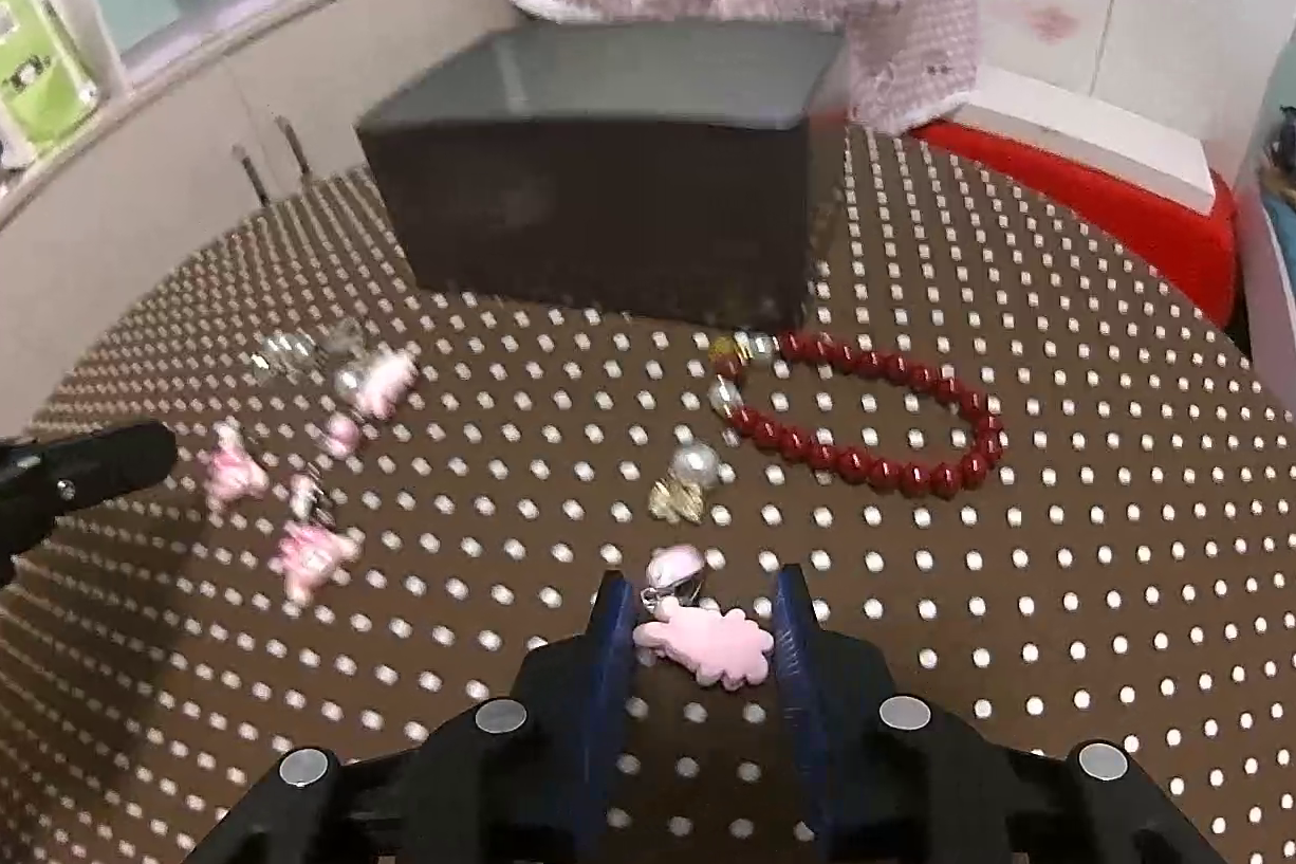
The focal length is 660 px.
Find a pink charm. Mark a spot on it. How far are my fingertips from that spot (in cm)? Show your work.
Where the fingertips would meet: at (702, 618), depth ≈ 12.9 cm
Pink charm: at (722, 647), depth ≈ 12.6 cm
Forward = object depth - fingertip depth = 12.6 - 12.9 = -0.3 cm
Right of the fingertips ≈ 0.4 cm
Down from the fingertips ≈ 0.5 cm
Total distance = sqrt(forward^2 + right^2 + down^2) = sqrt((-0.3)^2 + 0.4^2 + 0.5^2) = 0.7 cm
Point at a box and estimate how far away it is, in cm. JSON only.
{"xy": [658, 165], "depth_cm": 15.6}
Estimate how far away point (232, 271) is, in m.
0.259
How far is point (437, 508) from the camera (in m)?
0.162
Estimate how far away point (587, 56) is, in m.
0.186
